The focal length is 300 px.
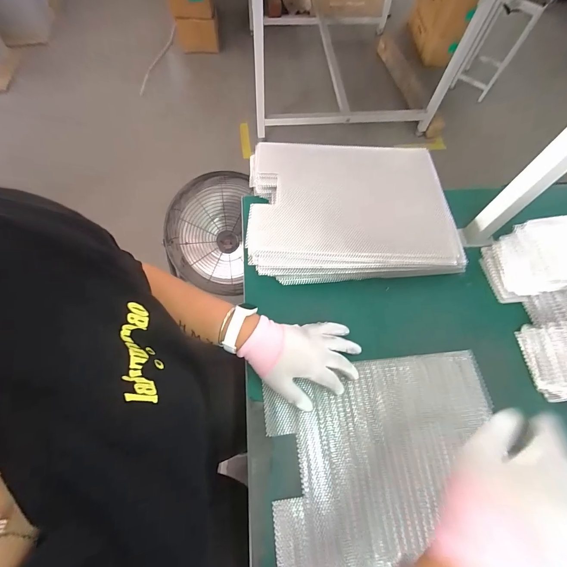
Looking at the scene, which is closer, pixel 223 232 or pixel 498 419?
pixel 498 419

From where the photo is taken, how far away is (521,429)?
26.4cm

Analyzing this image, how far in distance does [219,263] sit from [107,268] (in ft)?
2.834

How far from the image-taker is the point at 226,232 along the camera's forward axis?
3.401 feet

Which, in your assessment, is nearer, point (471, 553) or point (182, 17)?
point (471, 553)

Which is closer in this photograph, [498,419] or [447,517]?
[447,517]

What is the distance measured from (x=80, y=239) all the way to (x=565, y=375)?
0.611 meters

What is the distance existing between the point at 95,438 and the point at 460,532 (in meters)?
0.274

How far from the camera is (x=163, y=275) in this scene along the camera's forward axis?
0.440m

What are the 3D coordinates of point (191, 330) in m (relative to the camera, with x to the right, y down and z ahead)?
(-0.127, 0.064, 0.415)

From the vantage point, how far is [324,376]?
0.414 meters

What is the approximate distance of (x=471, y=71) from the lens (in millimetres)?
1927

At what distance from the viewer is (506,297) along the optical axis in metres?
0.521

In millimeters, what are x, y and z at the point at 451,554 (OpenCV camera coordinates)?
(120, 194, 216)

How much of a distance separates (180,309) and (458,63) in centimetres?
179.4

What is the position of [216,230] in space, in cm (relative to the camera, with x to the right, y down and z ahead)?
(-23.7, -18.7, 106.1)

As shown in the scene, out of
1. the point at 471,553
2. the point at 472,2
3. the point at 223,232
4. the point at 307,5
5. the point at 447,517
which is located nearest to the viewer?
the point at 471,553

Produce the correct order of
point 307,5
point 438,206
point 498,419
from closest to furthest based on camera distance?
1. point 498,419
2. point 438,206
3. point 307,5

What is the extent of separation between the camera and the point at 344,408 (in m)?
0.445

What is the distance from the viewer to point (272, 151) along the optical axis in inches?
23.08

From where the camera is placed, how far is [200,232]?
1.061 metres

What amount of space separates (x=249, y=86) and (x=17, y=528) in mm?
2231

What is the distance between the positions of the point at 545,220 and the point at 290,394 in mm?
466
